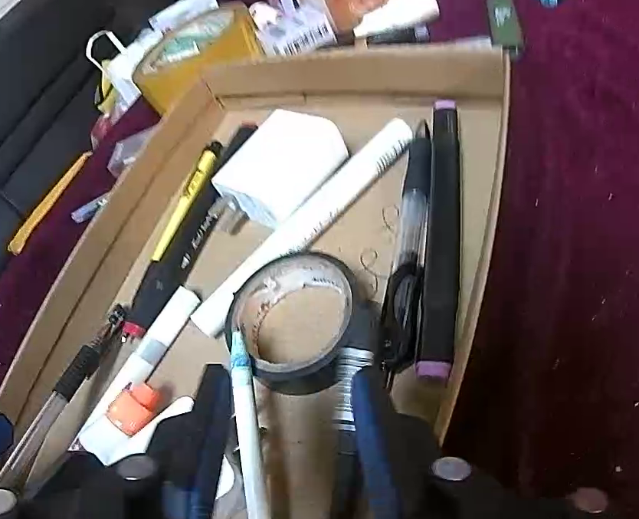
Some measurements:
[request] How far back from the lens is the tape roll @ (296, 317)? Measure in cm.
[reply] 20.5 centimetres
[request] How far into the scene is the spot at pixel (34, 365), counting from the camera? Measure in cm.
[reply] 21.9 centimetres
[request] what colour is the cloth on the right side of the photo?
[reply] it's a dark maroon or purple colour.
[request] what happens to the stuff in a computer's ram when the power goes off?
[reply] it's normally lost, because ram only keeps data while it has power.
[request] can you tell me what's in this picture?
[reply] a shallow cardboard box holds pens, markers, a roll of tape and a white block-like object, with gripper fingers at the bottom and more clutter behind it.
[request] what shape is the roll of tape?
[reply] it's round, like a ring with a hole in the middle.
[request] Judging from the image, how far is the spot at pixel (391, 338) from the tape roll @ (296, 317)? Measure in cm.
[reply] 4.8 centimetres
